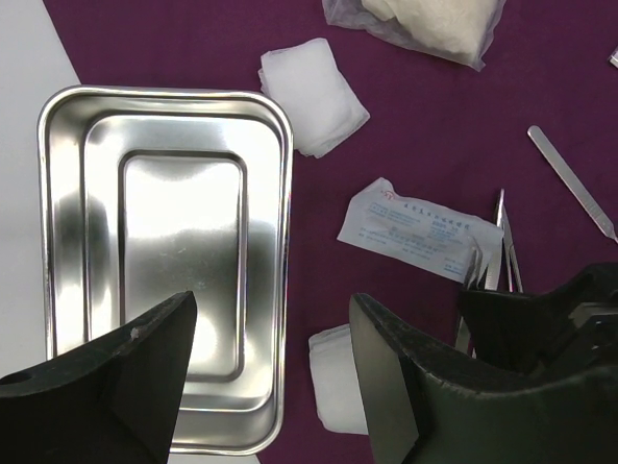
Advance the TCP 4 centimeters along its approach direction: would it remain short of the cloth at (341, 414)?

No.

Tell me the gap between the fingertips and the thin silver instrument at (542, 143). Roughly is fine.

~26 centimeters.

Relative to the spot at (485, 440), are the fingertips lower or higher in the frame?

Higher.

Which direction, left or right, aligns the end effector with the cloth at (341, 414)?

Right.

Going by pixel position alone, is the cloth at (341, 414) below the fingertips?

Yes.

